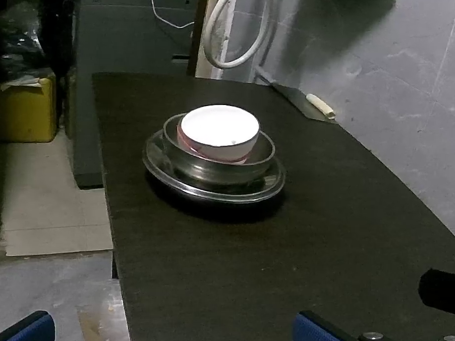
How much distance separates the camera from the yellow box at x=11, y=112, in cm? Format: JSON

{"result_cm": 172.1}

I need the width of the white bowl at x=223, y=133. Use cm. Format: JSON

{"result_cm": 8.7}

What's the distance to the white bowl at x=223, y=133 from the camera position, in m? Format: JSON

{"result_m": 0.389}

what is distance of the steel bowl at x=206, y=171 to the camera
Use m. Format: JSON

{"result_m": 0.376}

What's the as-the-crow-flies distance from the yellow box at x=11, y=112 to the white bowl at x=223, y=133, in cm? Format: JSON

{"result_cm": 167.6}

